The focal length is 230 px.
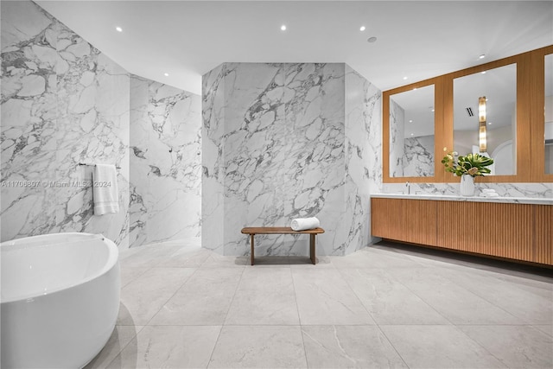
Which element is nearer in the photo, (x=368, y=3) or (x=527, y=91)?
(x=368, y=3)

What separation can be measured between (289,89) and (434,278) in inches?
109

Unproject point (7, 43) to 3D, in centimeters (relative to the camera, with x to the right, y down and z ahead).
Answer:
(-242, -127, 210)

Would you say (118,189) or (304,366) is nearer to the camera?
(304,366)

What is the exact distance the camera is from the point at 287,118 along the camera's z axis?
125 inches

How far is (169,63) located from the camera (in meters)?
3.18

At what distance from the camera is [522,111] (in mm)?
2836

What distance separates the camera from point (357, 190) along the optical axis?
3.37 meters

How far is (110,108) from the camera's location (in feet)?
10.5

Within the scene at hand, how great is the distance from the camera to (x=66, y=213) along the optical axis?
8.65 feet

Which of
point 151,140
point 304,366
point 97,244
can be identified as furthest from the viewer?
point 151,140

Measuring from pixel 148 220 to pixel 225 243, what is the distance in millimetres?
1458

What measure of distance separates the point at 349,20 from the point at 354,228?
2.52 metres

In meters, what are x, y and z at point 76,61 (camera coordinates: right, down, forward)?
(-2.33, -1.43, 2.72)

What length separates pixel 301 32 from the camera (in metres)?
2.55

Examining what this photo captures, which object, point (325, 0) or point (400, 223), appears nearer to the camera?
point (325, 0)

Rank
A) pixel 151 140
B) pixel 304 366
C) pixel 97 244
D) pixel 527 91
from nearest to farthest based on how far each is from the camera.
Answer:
pixel 304 366, pixel 97 244, pixel 527 91, pixel 151 140

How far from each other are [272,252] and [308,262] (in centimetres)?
51

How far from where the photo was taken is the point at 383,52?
2.89 meters

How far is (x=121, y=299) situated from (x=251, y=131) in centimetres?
227

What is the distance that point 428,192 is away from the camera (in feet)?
11.6

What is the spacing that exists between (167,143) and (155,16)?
6.41ft

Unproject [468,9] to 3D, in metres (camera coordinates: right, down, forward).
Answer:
(1.82, -1.66, 2.22)
